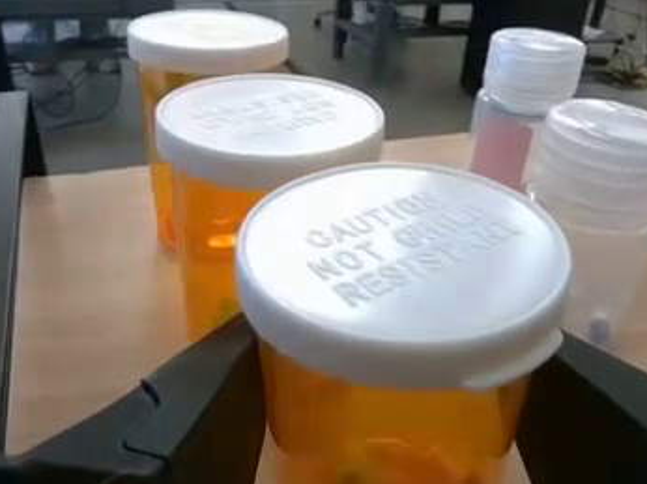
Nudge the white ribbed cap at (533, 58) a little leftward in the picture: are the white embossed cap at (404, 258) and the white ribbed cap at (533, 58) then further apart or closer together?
Closer together.

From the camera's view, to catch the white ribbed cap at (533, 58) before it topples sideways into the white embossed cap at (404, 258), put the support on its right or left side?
Left.

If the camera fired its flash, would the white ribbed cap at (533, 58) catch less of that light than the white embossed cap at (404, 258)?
Yes.

